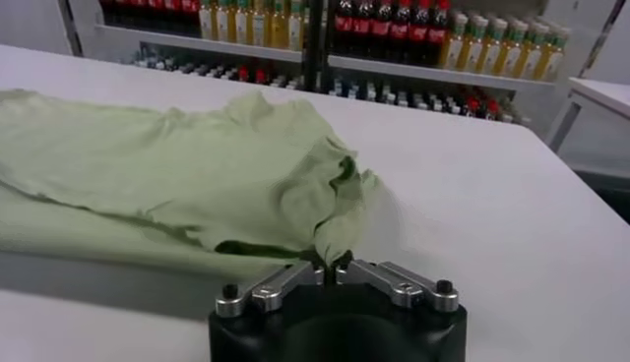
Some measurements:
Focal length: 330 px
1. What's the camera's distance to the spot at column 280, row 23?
The depth is 128.5 cm.
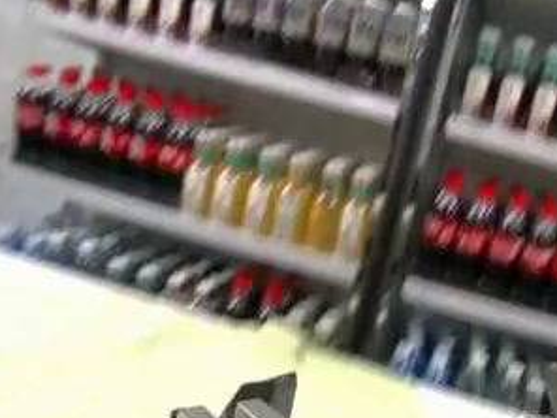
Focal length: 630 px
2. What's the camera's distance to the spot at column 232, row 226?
The depth is 93.2 cm.
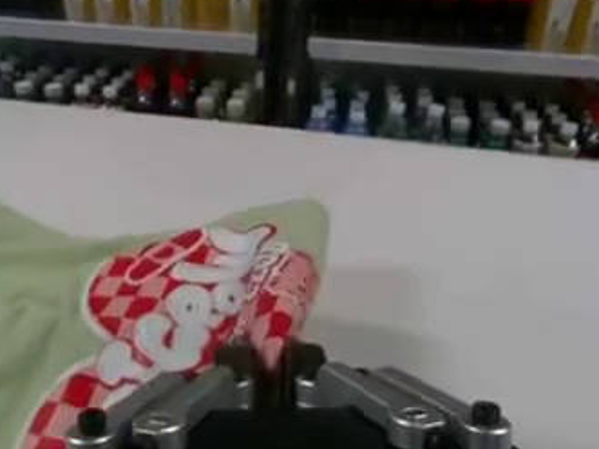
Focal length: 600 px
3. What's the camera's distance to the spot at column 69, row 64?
The depth is 151.7 cm.
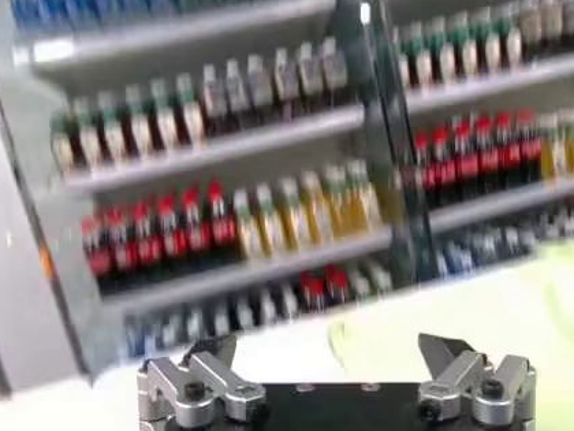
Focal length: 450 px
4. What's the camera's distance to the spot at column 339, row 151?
The depth is 128.1 cm.
